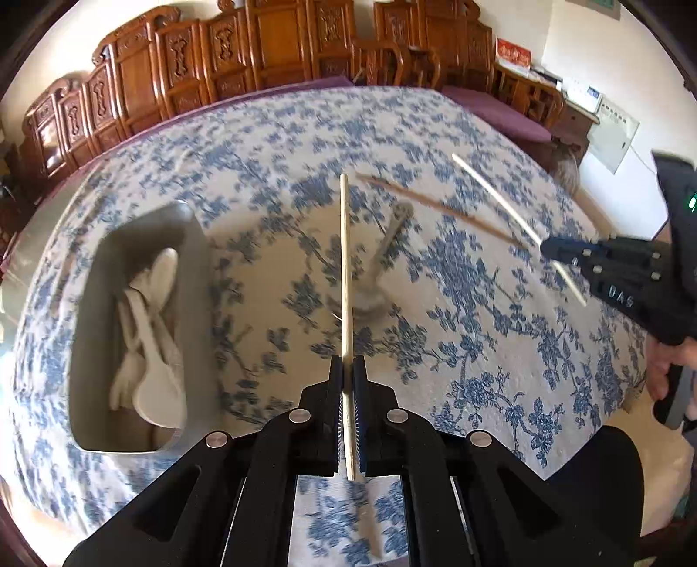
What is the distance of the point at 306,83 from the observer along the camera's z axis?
890mm

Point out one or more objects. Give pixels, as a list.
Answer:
- grey tray (87, 349)
- pale chopstick (344, 279)

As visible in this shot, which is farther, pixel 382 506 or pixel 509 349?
pixel 509 349

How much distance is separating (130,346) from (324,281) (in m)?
0.181

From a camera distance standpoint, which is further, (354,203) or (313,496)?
(354,203)

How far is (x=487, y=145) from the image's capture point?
14.80 inches

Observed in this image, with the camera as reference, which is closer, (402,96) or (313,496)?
(313,496)

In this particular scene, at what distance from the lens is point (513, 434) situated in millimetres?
150

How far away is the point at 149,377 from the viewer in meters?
0.146

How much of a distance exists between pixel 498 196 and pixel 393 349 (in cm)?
25.3

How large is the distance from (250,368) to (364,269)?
0.120 m

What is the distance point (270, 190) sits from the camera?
0.282 metres

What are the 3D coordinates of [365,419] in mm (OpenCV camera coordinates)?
(5, 37, 74)

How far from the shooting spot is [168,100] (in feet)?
2.521

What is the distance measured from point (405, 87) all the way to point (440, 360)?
810 mm

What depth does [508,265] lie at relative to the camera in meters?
0.230

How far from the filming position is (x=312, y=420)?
0.073m

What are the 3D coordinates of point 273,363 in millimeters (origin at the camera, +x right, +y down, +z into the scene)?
(-53, 47, 180)
